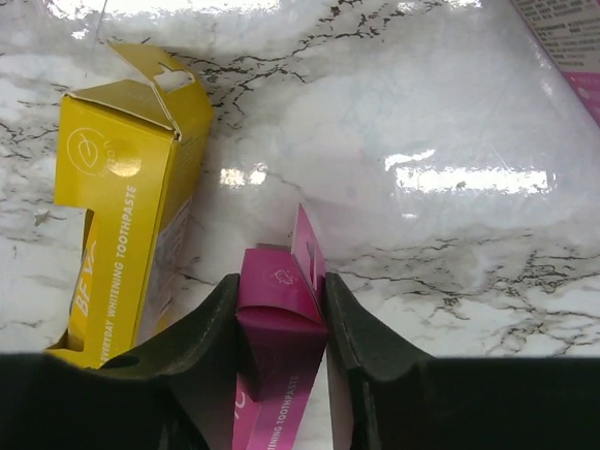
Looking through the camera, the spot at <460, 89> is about 129 mm away.
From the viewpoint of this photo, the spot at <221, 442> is 88 mm away.
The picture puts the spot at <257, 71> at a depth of 133 mm.
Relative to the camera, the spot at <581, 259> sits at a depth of 149 mm.
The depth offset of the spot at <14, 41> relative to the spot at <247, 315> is 23 mm.
